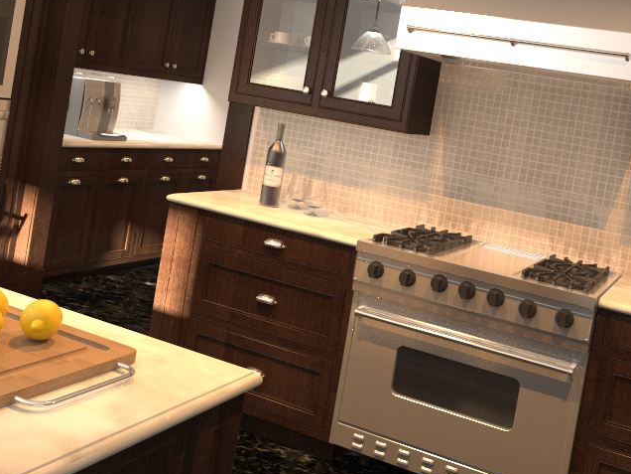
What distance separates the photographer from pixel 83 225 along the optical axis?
554cm

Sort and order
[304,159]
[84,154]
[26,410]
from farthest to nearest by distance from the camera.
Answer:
[84,154] > [304,159] > [26,410]

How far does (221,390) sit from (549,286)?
69.1 inches

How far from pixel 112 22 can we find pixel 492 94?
298 centimetres

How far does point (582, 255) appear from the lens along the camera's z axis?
369cm

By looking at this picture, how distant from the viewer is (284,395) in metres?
3.70

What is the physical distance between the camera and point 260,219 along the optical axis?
3650 mm

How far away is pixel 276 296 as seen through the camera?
3678 mm

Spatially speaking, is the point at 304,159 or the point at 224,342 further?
the point at 304,159

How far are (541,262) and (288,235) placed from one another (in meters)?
1.02

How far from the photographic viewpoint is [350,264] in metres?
3.51

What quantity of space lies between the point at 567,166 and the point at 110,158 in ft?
10.0

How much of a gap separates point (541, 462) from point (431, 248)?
839mm

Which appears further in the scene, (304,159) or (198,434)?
(304,159)

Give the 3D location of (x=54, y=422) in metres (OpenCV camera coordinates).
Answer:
(-0.39, 0.28, 1.39)

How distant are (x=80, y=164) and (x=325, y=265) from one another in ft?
7.87

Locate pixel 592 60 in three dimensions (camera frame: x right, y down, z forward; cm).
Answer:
(99, -62, 303)

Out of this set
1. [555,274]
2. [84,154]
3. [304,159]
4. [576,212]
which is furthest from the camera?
[84,154]

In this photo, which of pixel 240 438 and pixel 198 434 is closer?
pixel 198 434

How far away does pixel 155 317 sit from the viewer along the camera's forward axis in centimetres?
394

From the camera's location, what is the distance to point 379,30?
3.70 meters

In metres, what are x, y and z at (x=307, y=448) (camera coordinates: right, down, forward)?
(-0.03, 0.85, 3.72)

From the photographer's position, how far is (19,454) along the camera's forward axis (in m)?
1.27
